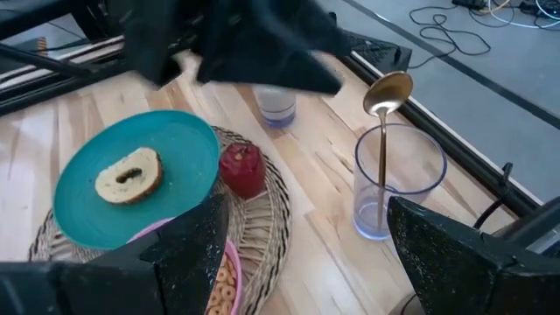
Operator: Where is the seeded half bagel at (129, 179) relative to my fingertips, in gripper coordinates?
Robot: 0.249 m to the left; 0.124 m down; 0.296 m forward.
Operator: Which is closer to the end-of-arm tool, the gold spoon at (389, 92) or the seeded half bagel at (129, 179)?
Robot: The gold spoon.
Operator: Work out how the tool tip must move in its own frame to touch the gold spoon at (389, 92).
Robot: 0.091 m to the right; 0.021 m up; 0.182 m forward.
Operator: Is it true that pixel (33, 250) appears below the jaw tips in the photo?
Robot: Yes.
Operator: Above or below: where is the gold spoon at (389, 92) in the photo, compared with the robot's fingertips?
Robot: Above.
